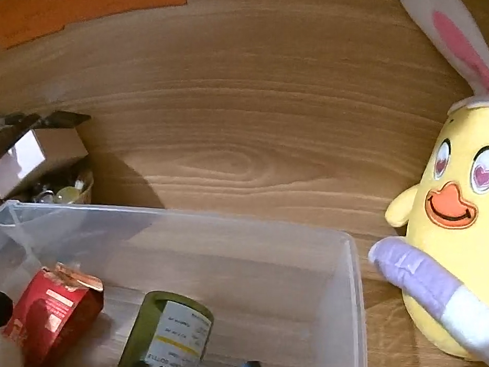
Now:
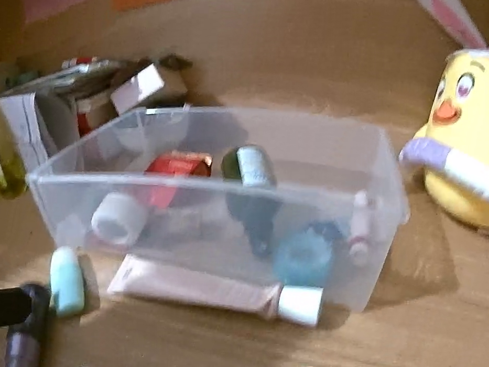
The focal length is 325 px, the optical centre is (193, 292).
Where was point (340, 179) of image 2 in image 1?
[281, 302]
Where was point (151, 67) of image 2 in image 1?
[30, 135]
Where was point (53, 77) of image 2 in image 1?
out of view
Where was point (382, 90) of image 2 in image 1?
[348, 145]
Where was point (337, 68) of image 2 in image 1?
[286, 115]
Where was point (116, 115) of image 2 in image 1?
[2, 193]
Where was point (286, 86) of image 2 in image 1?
[213, 143]
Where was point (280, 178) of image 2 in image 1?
[196, 297]
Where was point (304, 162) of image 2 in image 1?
[229, 280]
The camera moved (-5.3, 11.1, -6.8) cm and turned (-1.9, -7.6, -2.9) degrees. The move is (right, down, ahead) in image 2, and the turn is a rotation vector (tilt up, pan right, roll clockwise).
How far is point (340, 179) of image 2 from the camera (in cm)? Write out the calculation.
Match in image 1: (281, 302)
Lens distortion: too large to triangulate
Depth by eye ≈ 27.2 cm
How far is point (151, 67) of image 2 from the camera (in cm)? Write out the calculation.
Match in image 1: (30, 135)
Lens distortion: too large to triangulate
Depth by eye ≈ 30.8 cm
